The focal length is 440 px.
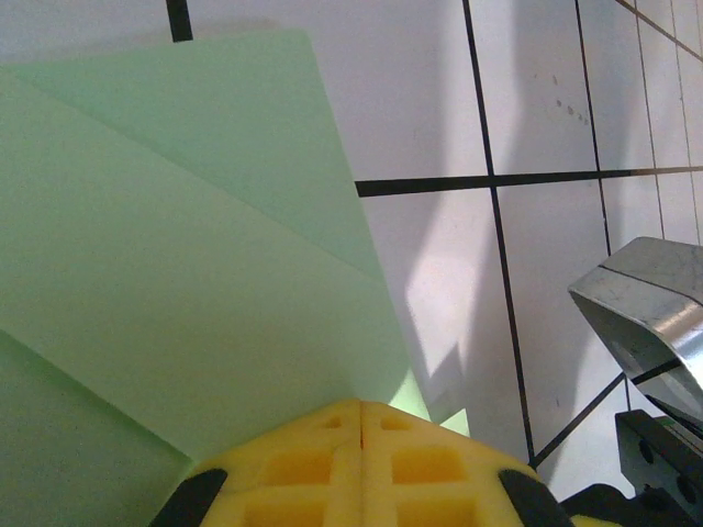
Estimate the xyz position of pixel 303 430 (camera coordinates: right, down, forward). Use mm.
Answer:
(-8, 29, 77)

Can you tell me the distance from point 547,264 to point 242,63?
0.135 meters

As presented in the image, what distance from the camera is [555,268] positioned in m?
0.173

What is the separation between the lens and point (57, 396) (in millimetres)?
62

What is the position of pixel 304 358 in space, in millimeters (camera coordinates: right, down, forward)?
(-9, 18, 86)

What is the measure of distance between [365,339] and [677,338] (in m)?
0.059

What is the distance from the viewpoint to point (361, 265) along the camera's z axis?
0.102 m

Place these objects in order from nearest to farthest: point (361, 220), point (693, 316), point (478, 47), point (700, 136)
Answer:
1. point (693, 316)
2. point (361, 220)
3. point (478, 47)
4. point (700, 136)

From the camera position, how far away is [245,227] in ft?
0.259

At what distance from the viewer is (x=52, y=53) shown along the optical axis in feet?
0.216

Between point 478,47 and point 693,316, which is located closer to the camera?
point 693,316

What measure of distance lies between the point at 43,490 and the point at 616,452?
0.749 feet

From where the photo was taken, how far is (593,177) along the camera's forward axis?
20.6 centimetres

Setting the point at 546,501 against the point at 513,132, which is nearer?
the point at 546,501

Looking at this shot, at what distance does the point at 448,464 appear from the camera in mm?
71

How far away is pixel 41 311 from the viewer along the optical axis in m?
0.059

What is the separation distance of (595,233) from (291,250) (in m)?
0.174
